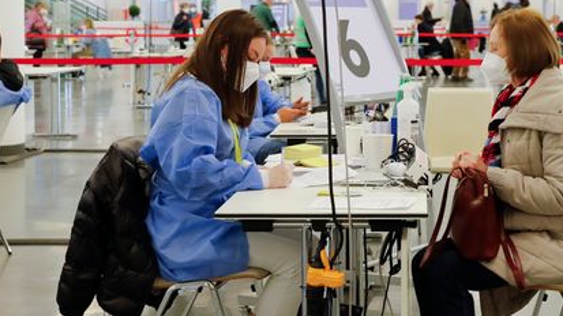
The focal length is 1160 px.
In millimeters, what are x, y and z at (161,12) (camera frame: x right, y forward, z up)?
(-3090, 30143, 3746)

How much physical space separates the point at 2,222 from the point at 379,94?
271cm

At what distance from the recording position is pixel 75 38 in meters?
18.4

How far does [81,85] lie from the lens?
60.8ft

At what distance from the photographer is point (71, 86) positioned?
17.6 meters

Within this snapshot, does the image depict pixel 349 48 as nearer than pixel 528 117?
No

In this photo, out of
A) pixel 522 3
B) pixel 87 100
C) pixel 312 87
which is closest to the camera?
pixel 522 3

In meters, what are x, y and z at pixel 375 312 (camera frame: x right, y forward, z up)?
(0.36, 4.41, -0.59)

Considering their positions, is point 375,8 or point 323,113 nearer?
point 375,8

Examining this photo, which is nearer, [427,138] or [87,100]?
[427,138]

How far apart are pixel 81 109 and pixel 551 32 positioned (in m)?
11.1

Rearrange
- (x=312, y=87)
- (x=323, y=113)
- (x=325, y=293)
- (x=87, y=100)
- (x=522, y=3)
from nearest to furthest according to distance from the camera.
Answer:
(x=325, y=293) → (x=323, y=113) → (x=522, y=3) → (x=312, y=87) → (x=87, y=100)

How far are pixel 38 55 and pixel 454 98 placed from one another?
1206cm

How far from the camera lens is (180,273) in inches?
128

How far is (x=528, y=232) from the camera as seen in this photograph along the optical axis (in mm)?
3071

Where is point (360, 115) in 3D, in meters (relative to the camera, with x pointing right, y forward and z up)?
(0.33, 4.80, 0.18)

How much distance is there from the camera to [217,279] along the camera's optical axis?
328 centimetres

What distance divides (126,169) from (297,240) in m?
0.52

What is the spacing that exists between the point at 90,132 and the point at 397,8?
19.5 metres

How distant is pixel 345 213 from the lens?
9.12ft

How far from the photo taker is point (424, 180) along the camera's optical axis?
331cm

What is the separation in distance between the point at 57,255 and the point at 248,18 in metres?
2.53

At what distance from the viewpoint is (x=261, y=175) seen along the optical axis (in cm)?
335
